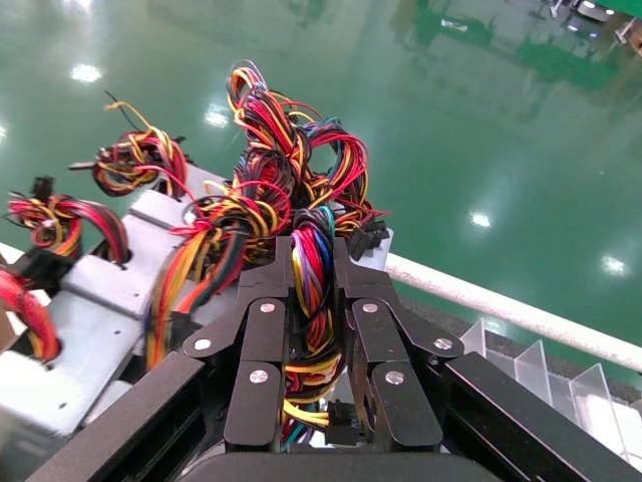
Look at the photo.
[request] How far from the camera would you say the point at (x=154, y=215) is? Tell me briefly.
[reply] 32.3 cm or so.
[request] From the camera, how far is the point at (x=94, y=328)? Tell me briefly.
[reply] Estimated at 26.1 cm.
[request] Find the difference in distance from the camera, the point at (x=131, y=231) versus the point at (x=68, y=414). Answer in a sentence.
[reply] Depth difference is 8.7 cm.
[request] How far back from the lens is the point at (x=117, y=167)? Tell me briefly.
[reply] 38.8 cm from the camera.
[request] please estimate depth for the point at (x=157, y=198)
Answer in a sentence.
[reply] I'd estimate 33.6 cm.
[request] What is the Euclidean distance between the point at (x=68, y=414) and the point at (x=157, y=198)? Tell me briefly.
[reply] About 16.9 cm apart.
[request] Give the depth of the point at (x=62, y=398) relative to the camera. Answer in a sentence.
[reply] Its depth is about 23.1 cm.
